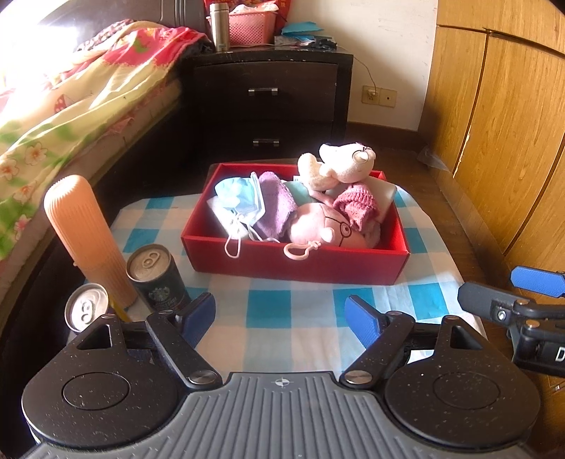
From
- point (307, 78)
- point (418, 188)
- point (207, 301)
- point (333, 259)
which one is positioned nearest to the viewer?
point (207, 301)

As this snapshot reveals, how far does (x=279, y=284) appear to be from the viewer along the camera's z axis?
1.117 feet

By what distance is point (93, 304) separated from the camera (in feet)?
0.610

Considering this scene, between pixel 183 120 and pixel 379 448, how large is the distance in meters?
0.911

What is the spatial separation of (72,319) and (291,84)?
77.3 cm

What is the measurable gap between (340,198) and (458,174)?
2.475 feet

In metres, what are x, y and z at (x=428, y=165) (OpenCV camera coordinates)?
(0.658, -0.333, 1.024)

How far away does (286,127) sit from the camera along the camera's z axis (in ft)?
2.634

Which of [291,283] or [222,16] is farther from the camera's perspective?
[222,16]

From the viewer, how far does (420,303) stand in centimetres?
31.2

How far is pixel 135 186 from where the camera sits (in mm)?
548

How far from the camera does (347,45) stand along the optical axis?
876 millimetres

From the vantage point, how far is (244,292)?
13.08 inches

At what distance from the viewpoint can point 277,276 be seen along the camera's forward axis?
340 millimetres

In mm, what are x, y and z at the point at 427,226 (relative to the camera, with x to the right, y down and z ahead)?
(253, -23, 408)

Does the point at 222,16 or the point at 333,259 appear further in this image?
the point at 222,16

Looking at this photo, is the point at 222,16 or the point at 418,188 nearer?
the point at 222,16

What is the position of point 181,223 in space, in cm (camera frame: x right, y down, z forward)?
(-16.7, -2.6, 42.0)

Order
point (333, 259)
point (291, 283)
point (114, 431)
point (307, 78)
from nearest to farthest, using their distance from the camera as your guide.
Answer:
point (114, 431) < point (333, 259) < point (291, 283) < point (307, 78)

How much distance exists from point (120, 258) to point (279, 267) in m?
0.196

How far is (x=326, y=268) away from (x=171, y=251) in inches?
9.00

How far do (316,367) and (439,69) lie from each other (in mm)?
1176

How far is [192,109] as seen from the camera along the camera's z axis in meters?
0.765
